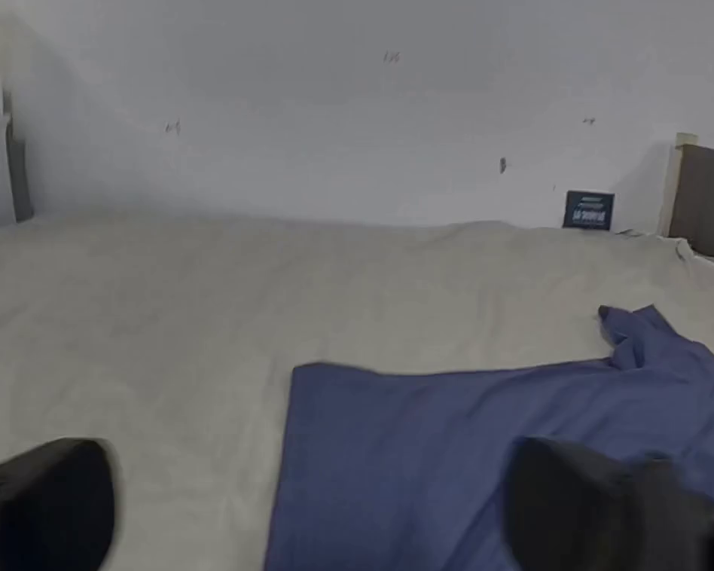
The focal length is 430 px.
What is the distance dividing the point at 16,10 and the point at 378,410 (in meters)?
1.688

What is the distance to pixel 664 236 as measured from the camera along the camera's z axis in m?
1.154

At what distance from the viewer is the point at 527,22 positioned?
0.998m

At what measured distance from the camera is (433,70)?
1.065 metres

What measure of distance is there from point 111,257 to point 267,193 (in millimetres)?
526

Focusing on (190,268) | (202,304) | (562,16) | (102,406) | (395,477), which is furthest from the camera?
(562,16)

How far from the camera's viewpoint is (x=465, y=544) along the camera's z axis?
311mm

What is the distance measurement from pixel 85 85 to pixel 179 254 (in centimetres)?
77.7

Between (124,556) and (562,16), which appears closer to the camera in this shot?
(124,556)

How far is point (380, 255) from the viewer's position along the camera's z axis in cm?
91.1

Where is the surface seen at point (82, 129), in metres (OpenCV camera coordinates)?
(-0.892, -0.498, 1.134)

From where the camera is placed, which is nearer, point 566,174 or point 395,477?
point 395,477

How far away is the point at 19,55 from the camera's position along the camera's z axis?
101.4cm

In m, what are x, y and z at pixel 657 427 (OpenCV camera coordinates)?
(0.361, 0.176, 0.419)

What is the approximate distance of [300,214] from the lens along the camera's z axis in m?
1.234

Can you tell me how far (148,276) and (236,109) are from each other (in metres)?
0.619

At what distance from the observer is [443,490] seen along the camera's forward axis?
0.363 meters

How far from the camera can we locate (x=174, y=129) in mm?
1139

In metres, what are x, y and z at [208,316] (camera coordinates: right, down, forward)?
(-0.224, 0.050, 0.622)

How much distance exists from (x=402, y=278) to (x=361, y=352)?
26.8cm

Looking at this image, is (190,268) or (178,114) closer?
(190,268)

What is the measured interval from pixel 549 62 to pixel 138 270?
1.192 m

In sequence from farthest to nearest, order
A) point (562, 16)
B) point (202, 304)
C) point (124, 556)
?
point (562, 16), point (202, 304), point (124, 556)
